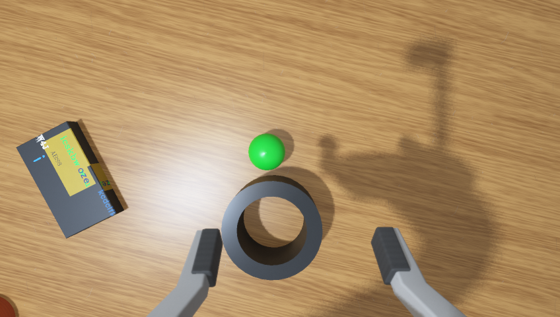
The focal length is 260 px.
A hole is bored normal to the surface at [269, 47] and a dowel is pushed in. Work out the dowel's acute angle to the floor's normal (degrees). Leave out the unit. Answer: 0
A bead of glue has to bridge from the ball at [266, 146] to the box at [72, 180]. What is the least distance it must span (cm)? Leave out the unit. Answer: 18
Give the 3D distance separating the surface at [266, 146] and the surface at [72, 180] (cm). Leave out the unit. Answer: 24
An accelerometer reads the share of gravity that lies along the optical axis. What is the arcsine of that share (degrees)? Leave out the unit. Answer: 86
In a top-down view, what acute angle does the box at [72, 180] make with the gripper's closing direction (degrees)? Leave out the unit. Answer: 64
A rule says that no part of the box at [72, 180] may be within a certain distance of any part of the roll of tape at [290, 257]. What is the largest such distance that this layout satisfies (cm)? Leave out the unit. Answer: 14
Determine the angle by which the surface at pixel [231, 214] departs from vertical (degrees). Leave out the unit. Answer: 90
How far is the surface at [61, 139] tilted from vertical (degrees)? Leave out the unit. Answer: 90
